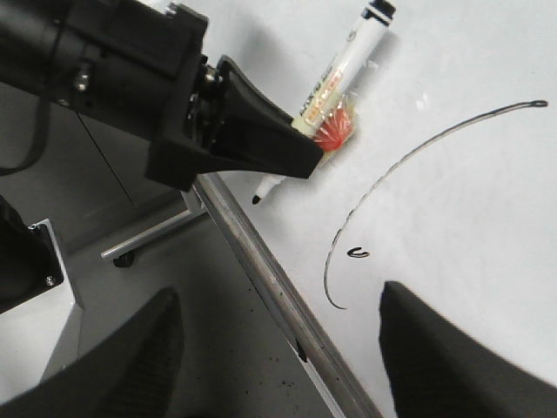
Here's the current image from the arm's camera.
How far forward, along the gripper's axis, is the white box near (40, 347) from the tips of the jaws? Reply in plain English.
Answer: The approach-axis offset between the TCP and the white box near (40, 347) is 8.9 inches.
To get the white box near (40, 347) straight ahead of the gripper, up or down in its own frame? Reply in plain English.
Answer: To aim directly at the white box near (40, 347), the end effector must shift, in its own frame, down.
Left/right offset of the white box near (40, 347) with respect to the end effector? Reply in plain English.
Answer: Measured left/right from the fingertips, the white box near (40, 347) sits 8.6 inches to the left.
